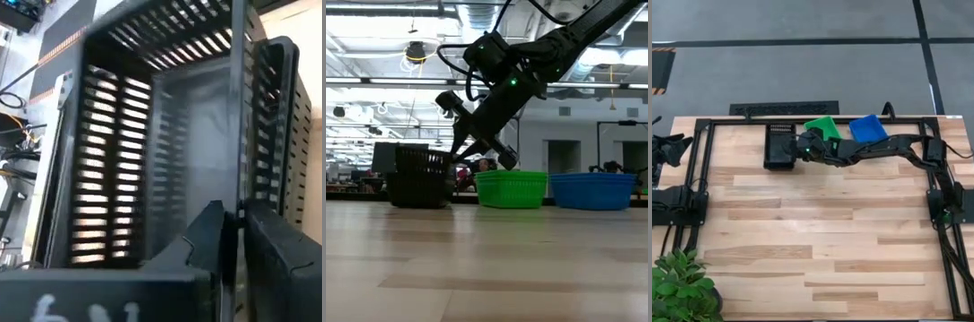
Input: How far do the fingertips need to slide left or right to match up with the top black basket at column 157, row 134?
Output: 44 millimeters left.
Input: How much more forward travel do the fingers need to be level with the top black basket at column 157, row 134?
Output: 97 millimeters.
